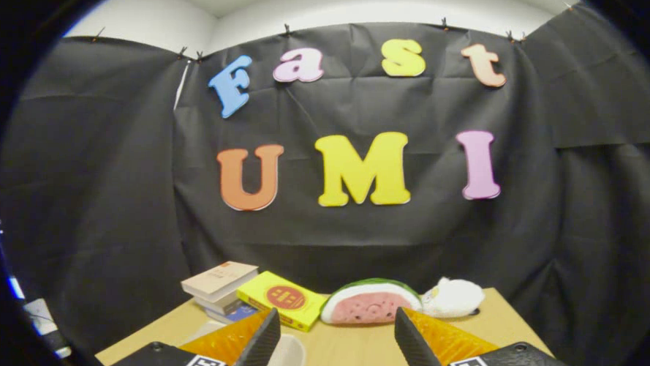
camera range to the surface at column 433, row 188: 84 cm.
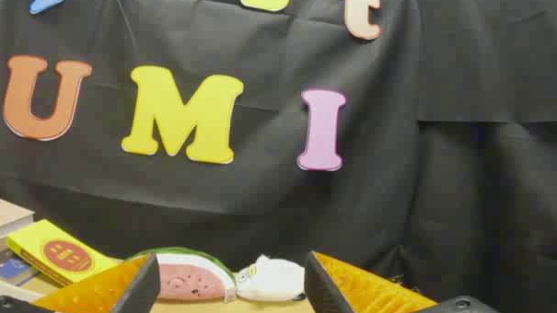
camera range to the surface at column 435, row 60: 102 cm.
